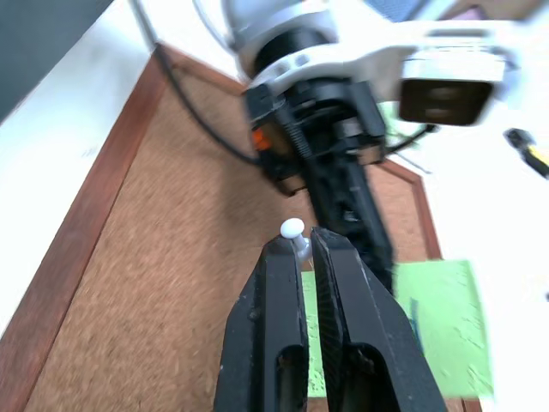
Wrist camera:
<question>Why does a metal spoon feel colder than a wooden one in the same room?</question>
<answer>Metal conducts heat away from your hand faster than wood does.</answer>
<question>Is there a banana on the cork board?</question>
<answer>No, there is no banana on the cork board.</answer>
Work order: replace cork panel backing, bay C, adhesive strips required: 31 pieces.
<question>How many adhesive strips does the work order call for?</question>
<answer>The work order calls for 31 pieces.</answer>
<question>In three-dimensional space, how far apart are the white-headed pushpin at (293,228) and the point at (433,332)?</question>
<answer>8.0 centimeters</answer>
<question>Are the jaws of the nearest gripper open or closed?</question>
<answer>They are nearly closed, with the tips pinched around a small object.</answer>
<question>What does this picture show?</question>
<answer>A dark two-fingered gripper holds a small white-headed pin above a wood-framed cork board, with another robot arm and a green sheet behind it.</answer>
